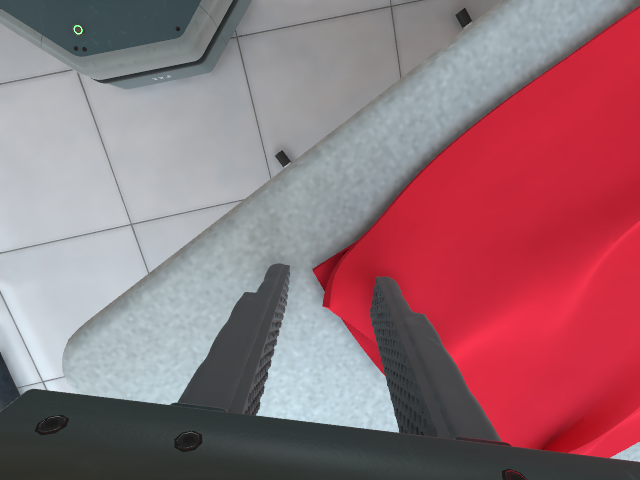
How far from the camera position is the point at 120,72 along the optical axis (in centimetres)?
78.4

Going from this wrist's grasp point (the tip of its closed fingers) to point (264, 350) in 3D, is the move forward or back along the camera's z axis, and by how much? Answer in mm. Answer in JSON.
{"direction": "back", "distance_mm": 85}

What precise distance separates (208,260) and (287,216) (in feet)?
0.178

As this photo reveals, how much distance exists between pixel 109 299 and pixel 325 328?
1094 mm

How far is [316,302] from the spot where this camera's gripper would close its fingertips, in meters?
0.031

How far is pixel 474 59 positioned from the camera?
0.207m

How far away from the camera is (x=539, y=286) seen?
21.8cm

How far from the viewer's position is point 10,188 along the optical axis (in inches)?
39.83

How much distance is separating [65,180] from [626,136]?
47.23 inches

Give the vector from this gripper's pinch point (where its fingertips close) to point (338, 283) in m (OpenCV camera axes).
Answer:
(0.005, -0.003, 0.010)

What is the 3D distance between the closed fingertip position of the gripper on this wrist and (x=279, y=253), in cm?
4.0

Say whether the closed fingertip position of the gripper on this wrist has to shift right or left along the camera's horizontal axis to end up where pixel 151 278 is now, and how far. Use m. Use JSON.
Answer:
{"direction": "left", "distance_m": 0.108}

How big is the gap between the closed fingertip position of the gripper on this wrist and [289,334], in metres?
0.052

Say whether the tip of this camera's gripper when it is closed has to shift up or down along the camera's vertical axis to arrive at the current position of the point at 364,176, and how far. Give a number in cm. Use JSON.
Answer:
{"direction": "up", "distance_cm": 6.6}

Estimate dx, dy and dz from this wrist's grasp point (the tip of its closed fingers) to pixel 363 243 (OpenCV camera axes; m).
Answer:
(0.020, -0.026, 0.010)

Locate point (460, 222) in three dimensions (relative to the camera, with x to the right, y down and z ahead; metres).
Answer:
(0.084, -0.010, 0.220)

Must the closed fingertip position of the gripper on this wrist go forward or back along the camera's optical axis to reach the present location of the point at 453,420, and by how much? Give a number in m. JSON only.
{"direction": "back", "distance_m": 0.112}

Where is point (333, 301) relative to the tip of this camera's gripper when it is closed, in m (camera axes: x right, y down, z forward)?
(0.002, 0.008, 0.010)

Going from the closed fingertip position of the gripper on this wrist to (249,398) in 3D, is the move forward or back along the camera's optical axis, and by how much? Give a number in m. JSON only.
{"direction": "back", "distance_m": 0.109}

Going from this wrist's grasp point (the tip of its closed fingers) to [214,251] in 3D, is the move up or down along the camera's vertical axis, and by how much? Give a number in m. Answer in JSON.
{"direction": "up", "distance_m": 0.021}
